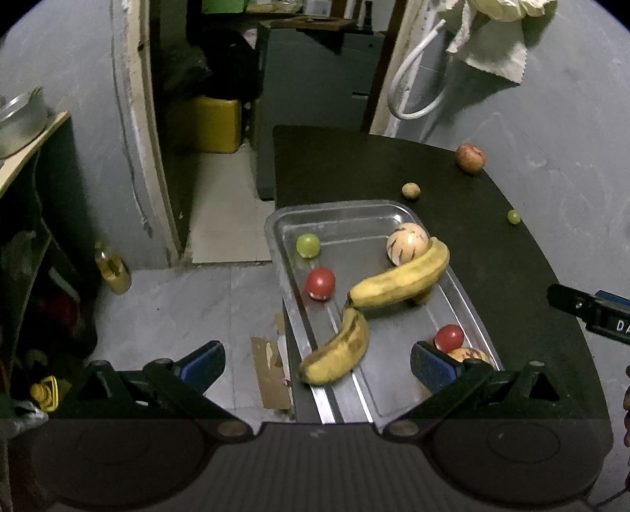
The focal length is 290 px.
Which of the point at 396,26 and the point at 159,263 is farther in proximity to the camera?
the point at 159,263

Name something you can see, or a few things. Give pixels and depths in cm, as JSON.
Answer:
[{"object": "pale striped fruit", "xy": [406, 246], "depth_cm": 31.5}, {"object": "metal tray", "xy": [402, 207], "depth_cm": 39.4}, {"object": "green fruit", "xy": [308, 245], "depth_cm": 31.8}]

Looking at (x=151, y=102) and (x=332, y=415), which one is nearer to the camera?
(x=332, y=415)

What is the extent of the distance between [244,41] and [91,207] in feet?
3.989

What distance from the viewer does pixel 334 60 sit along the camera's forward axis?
0.918 m

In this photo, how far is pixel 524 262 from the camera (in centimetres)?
40.9

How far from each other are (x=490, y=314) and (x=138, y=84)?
0.929 m

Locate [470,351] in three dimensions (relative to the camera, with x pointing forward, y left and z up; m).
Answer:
(0.241, -0.141, -0.074)

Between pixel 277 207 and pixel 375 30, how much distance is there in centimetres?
109.8

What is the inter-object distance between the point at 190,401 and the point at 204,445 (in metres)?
0.023

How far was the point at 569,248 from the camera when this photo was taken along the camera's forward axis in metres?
0.381

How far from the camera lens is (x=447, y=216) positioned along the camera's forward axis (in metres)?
0.431

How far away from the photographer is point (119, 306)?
1.000 meters

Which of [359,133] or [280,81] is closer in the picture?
[359,133]

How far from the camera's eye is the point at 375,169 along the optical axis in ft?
1.536

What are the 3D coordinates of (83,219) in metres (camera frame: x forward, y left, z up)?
(0.811, 0.876, 0.196)

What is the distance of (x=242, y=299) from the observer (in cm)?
113.5

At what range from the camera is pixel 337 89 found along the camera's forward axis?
1.029m
